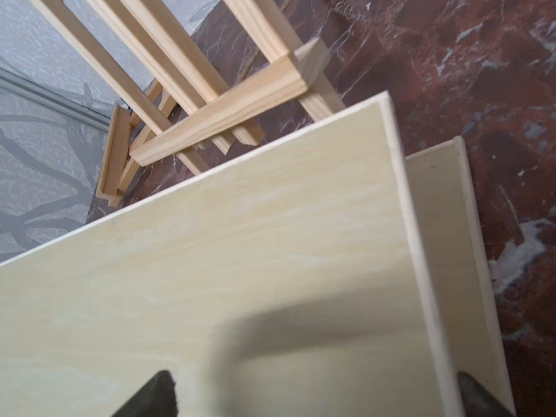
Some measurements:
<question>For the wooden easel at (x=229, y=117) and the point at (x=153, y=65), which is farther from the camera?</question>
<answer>point at (x=153, y=65)</answer>
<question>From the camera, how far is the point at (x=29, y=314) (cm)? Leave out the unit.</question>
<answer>16.5</answer>
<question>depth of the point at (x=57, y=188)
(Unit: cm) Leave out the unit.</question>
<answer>81.7</answer>
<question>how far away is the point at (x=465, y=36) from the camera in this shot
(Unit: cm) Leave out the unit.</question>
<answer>17.6</answer>
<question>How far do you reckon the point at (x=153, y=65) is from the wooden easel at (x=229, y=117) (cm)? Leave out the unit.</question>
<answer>7.2</answer>
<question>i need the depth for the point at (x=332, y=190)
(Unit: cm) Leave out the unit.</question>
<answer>9.6</answer>
